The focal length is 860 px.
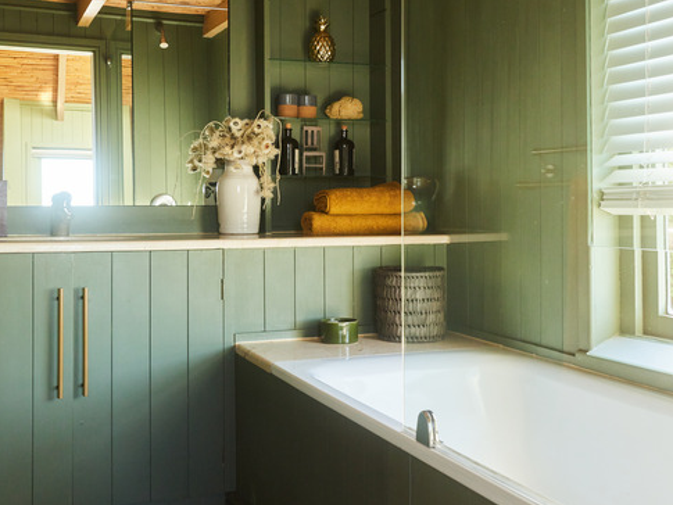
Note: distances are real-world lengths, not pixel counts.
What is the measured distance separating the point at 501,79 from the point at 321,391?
882 mm

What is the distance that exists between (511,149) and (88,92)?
1944mm

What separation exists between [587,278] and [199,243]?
5.00ft

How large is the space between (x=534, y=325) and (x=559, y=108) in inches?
16.7

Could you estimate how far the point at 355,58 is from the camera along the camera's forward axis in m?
3.59

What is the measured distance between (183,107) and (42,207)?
25.2 inches

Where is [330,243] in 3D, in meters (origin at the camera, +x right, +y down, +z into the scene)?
(-0.02, -0.03, 3.03)

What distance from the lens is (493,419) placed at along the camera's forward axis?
1.70 m

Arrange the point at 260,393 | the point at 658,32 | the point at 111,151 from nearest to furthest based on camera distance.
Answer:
the point at 658,32 < the point at 260,393 < the point at 111,151

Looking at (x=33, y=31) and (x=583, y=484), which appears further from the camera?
(x=33, y=31)

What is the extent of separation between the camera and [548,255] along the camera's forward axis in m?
1.67

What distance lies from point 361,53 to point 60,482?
80.2 inches

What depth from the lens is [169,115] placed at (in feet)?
10.6

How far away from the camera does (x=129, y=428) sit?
2.80m

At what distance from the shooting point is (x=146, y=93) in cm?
321

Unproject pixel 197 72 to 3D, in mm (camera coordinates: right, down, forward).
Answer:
(-529, -685, 3308)

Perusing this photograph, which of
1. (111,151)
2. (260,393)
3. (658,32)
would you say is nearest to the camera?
(658,32)

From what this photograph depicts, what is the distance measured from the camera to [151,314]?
282cm

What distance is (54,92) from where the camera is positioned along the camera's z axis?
3.08m

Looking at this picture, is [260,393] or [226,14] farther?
[226,14]

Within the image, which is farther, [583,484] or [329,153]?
[329,153]

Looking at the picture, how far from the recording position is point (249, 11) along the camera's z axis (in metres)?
3.42

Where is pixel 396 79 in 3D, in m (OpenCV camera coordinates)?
(0.24, -0.70, 3.48)
